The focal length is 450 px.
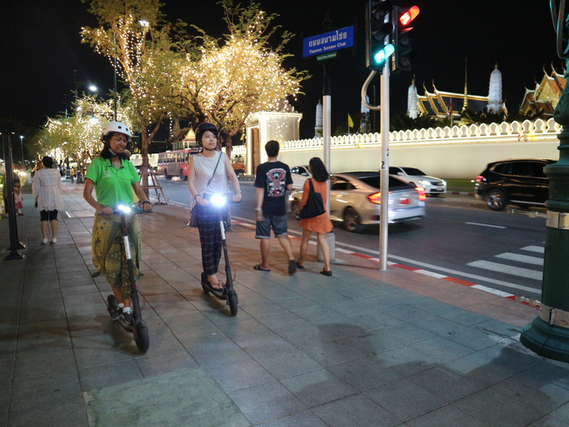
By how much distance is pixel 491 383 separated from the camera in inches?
135

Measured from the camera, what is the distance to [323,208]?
6.80 metres

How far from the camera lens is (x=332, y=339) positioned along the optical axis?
427 centimetres

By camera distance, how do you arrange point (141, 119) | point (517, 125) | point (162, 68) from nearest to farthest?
point (162, 68), point (141, 119), point (517, 125)

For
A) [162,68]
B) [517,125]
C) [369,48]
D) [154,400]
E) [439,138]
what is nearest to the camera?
[154,400]

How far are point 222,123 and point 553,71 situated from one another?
2956 centimetres

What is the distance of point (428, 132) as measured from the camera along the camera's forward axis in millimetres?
26959

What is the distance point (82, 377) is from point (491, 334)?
3.73 metres

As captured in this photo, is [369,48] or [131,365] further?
[369,48]

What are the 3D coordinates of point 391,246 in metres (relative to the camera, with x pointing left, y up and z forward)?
(-2.33, -0.71, 9.66)

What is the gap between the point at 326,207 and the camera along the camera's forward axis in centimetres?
708

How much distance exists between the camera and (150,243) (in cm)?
955

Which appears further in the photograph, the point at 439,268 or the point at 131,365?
the point at 439,268

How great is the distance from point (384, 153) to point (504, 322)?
9.63ft

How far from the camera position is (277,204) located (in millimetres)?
6336

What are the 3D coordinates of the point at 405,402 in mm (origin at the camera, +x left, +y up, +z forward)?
(-863, -1347, 3182)

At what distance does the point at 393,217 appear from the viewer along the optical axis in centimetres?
1101

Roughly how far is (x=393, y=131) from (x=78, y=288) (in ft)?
89.5

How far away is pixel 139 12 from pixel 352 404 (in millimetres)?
17903

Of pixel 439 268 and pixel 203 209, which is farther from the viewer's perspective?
pixel 439 268

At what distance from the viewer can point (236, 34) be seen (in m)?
14.0

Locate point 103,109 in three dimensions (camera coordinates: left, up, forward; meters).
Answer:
(14.73, 8.46, 36.92)

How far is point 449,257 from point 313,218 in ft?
10.7
